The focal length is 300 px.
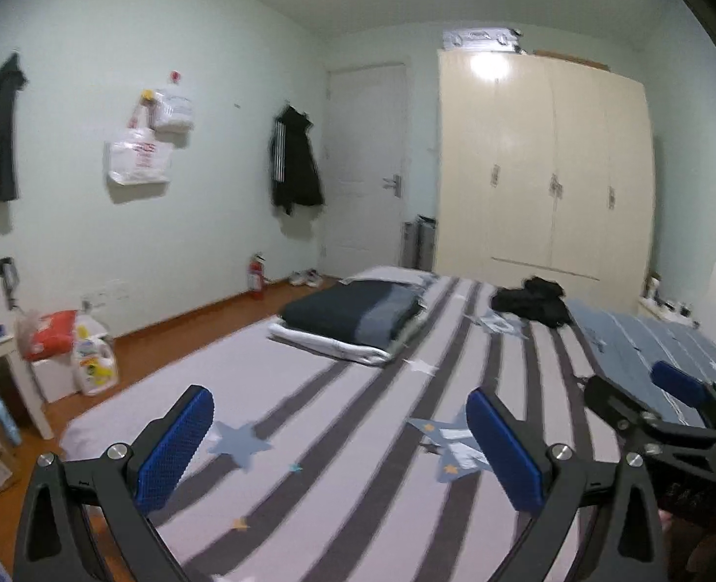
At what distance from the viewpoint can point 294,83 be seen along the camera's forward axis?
7.253 feet

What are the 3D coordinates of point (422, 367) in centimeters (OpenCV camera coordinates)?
(13.8, 16.0, 61.5)

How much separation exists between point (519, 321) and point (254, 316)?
65.35 inches

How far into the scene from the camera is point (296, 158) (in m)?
2.291

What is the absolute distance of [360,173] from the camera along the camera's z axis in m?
2.617

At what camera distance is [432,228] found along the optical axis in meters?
2.050

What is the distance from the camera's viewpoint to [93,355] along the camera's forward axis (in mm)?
910

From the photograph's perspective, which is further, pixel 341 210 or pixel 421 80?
pixel 341 210

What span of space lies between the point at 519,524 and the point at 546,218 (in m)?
1.827

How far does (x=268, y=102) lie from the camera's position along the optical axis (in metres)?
2.028

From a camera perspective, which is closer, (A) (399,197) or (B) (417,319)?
(B) (417,319)

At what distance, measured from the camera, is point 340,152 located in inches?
104.40

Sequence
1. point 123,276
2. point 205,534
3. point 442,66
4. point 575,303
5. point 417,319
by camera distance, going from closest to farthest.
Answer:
point 205,534, point 417,319, point 575,303, point 123,276, point 442,66

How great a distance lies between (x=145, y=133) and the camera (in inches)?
47.11

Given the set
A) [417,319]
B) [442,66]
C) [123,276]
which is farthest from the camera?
[442,66]

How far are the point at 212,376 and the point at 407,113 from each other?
256.9 centimetres

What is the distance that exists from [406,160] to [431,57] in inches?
41.42

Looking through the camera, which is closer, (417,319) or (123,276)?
(417,319)

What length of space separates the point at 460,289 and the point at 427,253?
3.134 feet

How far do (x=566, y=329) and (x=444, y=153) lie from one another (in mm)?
1397

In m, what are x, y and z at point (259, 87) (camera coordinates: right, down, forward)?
(-0.748, -1.615, 1.897)

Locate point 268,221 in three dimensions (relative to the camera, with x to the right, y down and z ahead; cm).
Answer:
(-72.7, -57.4, 236.9)

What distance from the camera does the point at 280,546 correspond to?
0.739 ft
